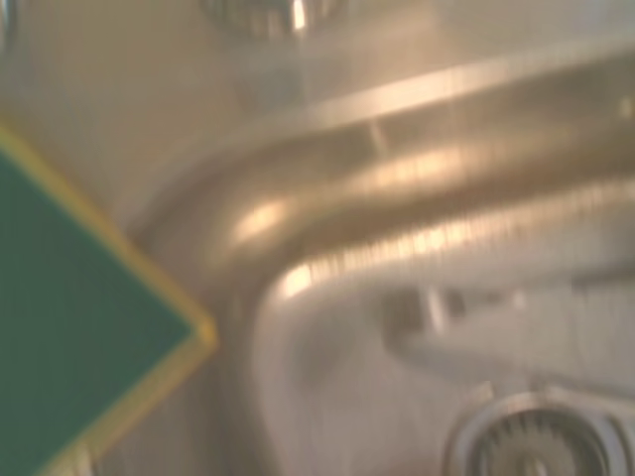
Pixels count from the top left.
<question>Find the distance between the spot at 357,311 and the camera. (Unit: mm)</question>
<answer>~371 millimeters</answer>
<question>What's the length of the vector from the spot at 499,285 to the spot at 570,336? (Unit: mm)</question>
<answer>~55 millimeters</answer>
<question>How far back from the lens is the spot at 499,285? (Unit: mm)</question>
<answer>~377 millimeters</answer>
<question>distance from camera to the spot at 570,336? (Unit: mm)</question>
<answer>~378 millimeters</answer>
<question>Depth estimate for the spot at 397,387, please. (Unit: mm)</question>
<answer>~369 millimeters</answer>
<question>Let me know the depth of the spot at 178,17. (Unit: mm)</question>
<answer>~380 millimeters</answer>
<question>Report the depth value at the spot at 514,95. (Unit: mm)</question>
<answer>~388 millimeters</answer>
